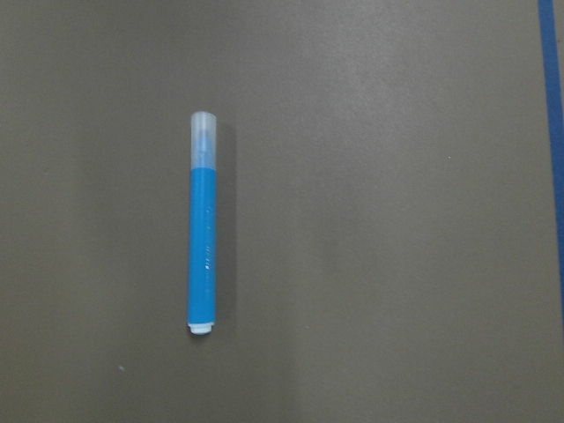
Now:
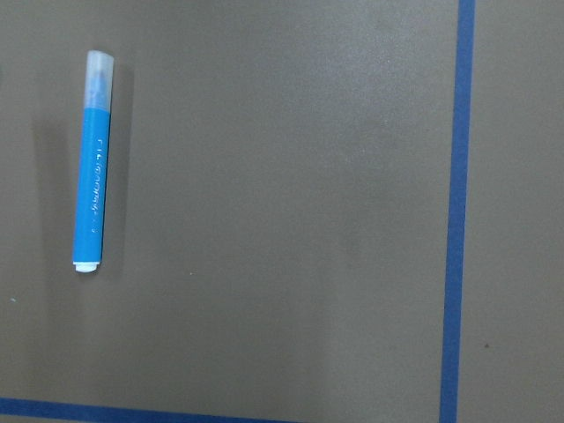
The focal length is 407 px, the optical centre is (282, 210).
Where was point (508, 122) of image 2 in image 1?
out of view
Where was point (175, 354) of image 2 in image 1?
out of view
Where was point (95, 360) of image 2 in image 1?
out of view
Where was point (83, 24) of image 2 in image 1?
[181, 86]
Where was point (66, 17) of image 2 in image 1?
[164, 79]
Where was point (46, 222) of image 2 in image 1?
[153, 284]
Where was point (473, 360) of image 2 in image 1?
out of view
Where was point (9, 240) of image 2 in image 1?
[114, 305]
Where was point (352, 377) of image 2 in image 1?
out of view
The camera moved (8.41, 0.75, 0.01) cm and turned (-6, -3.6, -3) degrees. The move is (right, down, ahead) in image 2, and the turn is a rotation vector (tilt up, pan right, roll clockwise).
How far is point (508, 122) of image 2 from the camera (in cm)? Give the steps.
In image 1: out of view, so can't triangulate
Depth ≈ 24.8 cm
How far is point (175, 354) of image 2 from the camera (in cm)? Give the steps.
In image 1: out of view, so can't triangulate
Depth ≈ 24.6 cm
